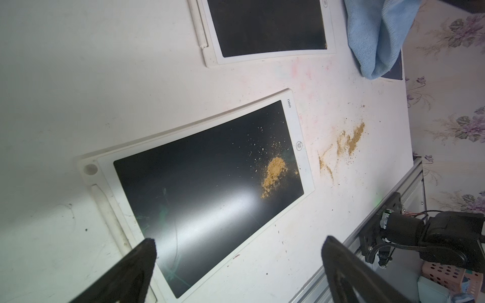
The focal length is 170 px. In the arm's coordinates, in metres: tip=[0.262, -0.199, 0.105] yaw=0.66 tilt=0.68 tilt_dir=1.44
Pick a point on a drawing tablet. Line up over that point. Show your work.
Drawing tablet: pixel (204, 197)
Going straight down, the gripper lands at: (193, 199)
Gap right in the picture ≈ 0.013 m
Gap up in the picture ≈ 0.001 m
Picture right, in the arm's axes = (cos(yaw), sin(yaw)) = (cos(0.66), sin(0.66)) = (0.790, 0.613)
Picture up, in the arm's axes = (-sin(yaw), cos(yaw)) = (-0.613, 0.790)
Move = gap right × picture right + gap up × picture up = 0.013 × (0.790, 0.613) + 0.001 × (-0.613, 0.790) = (0.010, 0.009) m
Target = tip + move = (0.262, -0.199) + (0.010, 0.009) = (0.272, -0.190) m
Distance to move = √(0.010² + 0.009²) = 0.013 m
Lined up to begin with (within 0.02 m)? 0.013 < 0.02, so yes
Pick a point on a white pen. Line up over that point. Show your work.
White pen: pixel (107, 210)
Going straight down, the gripper lands at: (193, 199)
Gap right in the picture ≈ -0.073 m
Gap up in the picture ≈ 0.002 m
Picture right, in the arm's axes = (cos(yaw), sin(yaw)) = (cos(0.66), sin(0.66)) = (0.790, 0.613)
Picture up, in the arm's axes = (-sin(yaw), cos(yaw)) = (-0.613, 0.790)
Move = gap right × picture right + gap up × picture up = -0.073 × (0.790, 0.613) + 0.002 × (-0.613, 0.790) = (-0.059, -0.043) m
Target = tip + move = (0.262, -0.199) + (-0.059, -0.043) = (0.203, -0.242) m
Distance to move = √((-0.059)² + (-0.043)²) = 0.073 m
Lined up to begin with (within 0.02 m)? 0.073 ≥ 0.02, so no
